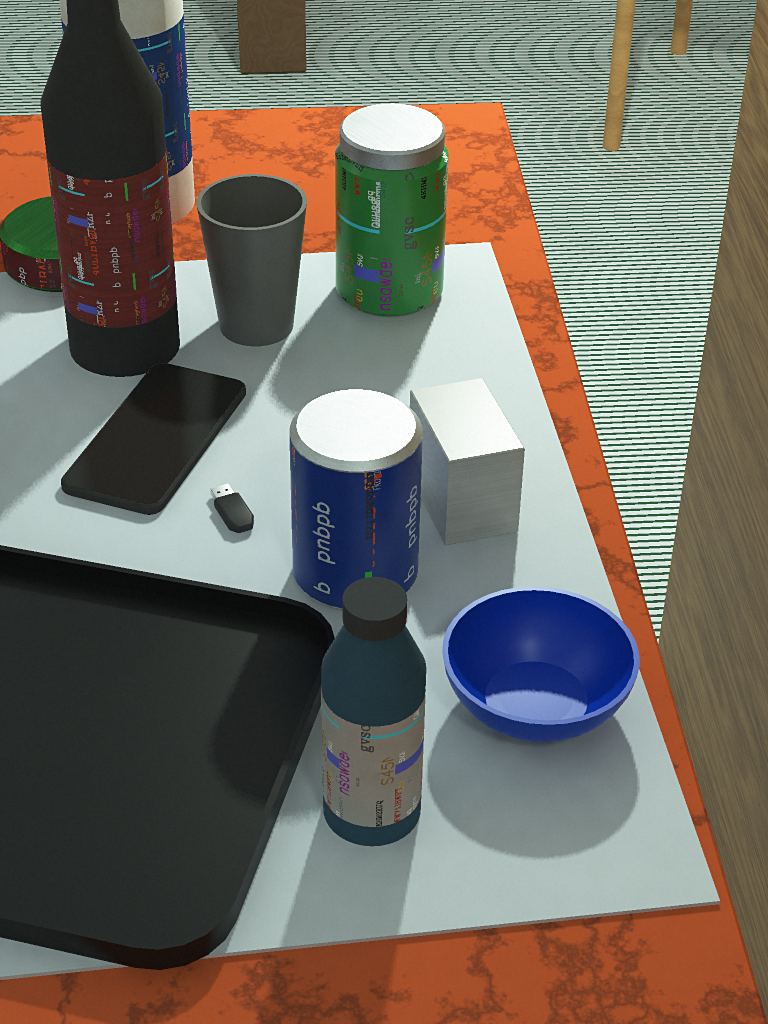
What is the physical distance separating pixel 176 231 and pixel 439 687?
52.1 cm

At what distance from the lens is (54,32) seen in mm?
3176

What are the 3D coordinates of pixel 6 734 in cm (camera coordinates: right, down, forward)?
(-20.1, 11.9, 95.8)

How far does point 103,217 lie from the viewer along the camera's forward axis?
113.7 centimetres

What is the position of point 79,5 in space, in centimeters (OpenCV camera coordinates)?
(-18.1, -30.2, 107.1)

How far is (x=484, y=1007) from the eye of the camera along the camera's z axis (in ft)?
2.746

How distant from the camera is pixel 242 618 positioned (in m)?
1.030

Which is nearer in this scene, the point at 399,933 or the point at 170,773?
the point at 399,933

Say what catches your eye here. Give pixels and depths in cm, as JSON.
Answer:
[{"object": "box", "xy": [468, 462], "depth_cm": 104.8}, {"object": "cup", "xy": [253, 254], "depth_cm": 118.8}]

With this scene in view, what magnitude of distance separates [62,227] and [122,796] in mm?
409

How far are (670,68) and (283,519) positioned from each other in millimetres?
2210

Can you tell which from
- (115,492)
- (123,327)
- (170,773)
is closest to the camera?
(170,773)

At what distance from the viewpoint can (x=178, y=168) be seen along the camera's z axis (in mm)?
1353

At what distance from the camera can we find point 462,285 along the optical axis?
4.295ft

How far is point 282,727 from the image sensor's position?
0.965m

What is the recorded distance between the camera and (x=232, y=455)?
1.151 metres

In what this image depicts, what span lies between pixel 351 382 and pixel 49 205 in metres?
0.283
